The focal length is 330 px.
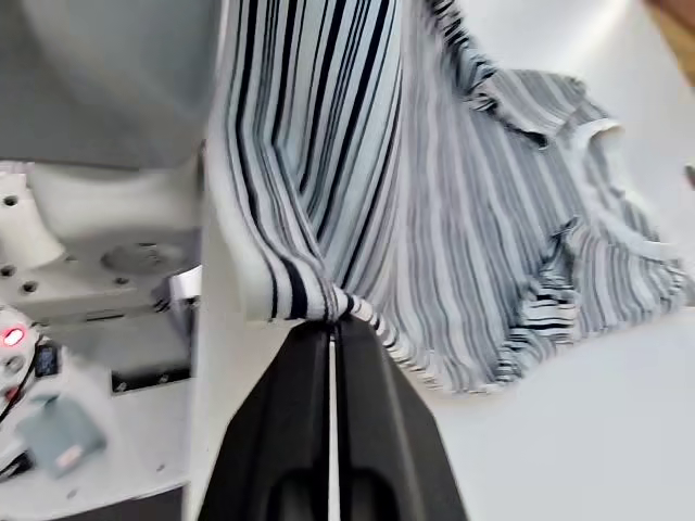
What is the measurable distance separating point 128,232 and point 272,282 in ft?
0.488

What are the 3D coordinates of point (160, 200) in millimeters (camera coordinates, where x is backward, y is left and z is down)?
(-182, 102, -46)

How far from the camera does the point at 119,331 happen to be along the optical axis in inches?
12.17

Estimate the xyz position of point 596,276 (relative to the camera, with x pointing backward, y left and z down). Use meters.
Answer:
(-0.274, -0.209, -0.006)

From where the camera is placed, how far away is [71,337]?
11.53 inches

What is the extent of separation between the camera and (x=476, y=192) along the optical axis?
11.16 inches

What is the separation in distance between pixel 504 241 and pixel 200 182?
0.749ft

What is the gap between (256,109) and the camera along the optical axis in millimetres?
122

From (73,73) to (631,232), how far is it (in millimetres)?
410

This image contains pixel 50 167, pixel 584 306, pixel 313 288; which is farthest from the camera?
pixel 584 306

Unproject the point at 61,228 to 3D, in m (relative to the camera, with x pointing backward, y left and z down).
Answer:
(-0.178, 0.154, -0.030)

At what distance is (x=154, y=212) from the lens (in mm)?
183

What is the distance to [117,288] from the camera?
0.239 m

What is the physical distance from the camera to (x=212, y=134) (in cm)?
11.4

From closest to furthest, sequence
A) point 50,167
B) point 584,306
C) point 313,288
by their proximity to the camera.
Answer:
point 313,288 → point 50,167 → point 584,306

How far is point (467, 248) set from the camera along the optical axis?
0.258 meters

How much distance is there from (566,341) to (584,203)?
0.144 m

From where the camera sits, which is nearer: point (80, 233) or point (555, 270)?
point (80, 233)

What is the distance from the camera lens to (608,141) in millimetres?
354

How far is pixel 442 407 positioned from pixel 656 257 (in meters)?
0.261

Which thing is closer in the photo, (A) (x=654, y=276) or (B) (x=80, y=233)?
(B) (x=80, y=233)

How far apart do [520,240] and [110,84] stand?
0.924 feet

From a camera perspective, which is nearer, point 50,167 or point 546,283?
point 50,167
